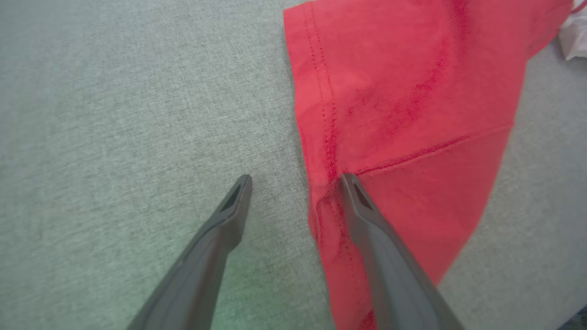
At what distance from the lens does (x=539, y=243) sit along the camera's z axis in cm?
10.6

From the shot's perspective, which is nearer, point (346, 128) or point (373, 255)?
point (373, 255)

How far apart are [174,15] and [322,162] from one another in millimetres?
150

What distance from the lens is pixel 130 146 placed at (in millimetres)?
107

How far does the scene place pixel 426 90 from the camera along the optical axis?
0.126 metres

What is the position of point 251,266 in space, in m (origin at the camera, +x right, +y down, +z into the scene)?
(-0.018, 0.039, 0.093)

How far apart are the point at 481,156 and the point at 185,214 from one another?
15.6cm

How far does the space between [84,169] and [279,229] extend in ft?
0.323

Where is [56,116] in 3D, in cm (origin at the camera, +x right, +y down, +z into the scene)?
(-13.0, -3.2, 11.3)

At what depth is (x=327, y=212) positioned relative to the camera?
0.102 meters

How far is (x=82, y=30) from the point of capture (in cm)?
14.6

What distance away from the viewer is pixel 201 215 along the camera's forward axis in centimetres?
9.8

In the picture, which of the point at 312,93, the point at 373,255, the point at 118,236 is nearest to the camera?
the point at 373,255

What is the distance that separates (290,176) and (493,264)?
106 millimetres

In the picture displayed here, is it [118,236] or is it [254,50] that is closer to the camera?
[118,236]

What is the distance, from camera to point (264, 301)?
0.090 meters

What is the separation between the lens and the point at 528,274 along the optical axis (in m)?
0.101

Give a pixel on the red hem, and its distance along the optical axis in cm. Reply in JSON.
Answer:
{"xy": [321, 92], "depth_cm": 12.0}
